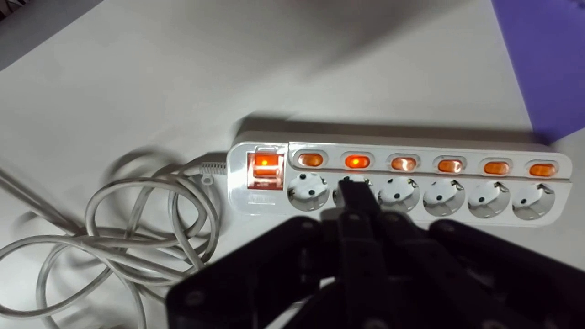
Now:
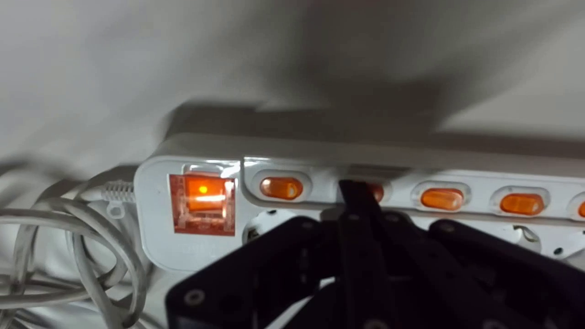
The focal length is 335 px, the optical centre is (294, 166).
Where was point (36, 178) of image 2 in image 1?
[156, 162]
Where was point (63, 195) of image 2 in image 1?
[172, 172]
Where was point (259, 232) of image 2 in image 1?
[294, 192]
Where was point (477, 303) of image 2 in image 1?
on the gripper
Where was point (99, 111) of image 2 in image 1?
[202, 122]
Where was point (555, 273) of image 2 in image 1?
on the gripper
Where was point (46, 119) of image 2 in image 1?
[168, 125]
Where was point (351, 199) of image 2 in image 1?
on the gripper
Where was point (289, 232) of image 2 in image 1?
on the gripper
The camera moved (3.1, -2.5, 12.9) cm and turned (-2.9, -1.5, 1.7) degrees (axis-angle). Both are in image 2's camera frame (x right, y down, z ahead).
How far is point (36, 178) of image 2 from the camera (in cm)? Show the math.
Match in image 1: (156, 162)
Lens distortion: small
Corrected for the turn = (156, 162) rotated by (2.9, 1.5, -1.7) degrees = (166, 149)
Shift in x = 166 − 36 = 130 px
Pixels from centre = 166 − 294 = -128 px
Depth = (focal length × move right − pixels from centre × move ahead) ÷ shift = (335 × 3.1 − (-128) × 12.9) ÷ 130 = (1038.5 − (-1651.2)) ÷ 130 = 2689.7 ÷ 130 = 20.7 cm
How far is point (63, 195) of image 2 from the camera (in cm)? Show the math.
Match in image 1: (172, 172)
Lens distortion: small
Corrected for the turn = (172, 172) rotated by (2.9, 1.5, -1.7) degrees = (182, 159)
Shift in x = 182 − 63 = 119 px
Pixels from centre = 182 − 294 = -112 px
Depth = (focal length × move right − pixels from centre × move ahead) ÷ shift = (335 × 3.1 − (-112) × 12.9) ÷ 119 = (1038.5 − (-1444.8)) ÷ 119 = 2483.3 ÷ 119 = 20.9 cm
